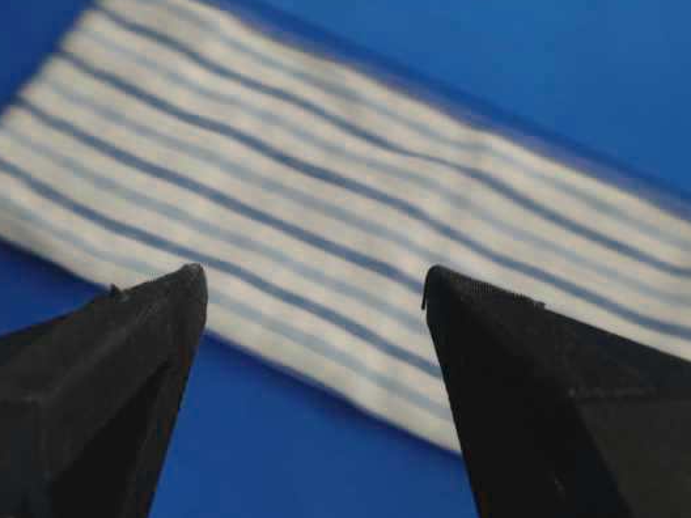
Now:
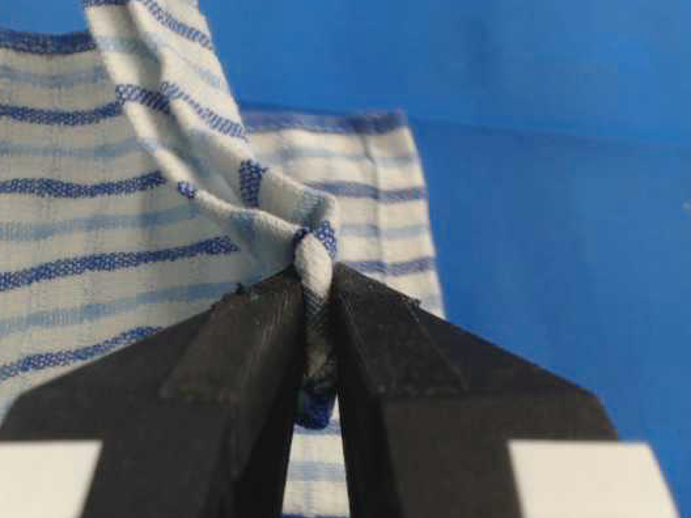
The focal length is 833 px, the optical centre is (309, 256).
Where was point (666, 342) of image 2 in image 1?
out of view
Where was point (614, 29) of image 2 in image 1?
out of view
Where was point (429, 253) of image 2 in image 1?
out of view
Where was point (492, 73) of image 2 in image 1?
out of view
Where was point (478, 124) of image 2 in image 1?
out of view
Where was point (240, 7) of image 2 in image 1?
out of view
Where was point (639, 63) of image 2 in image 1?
out of view
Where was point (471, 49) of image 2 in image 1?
out of view
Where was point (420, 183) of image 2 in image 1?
out of view
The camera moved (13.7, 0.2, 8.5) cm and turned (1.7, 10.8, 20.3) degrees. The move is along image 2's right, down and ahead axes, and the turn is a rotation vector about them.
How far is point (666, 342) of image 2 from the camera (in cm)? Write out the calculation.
Same point in image 1: out of view, so can't triangulate
Estimated depth ≈ 27.2 cm
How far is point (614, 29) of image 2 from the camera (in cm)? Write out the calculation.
Same point in image 1: out of view, so can't triangulate
Estimated depth ≈ 33.4 cm
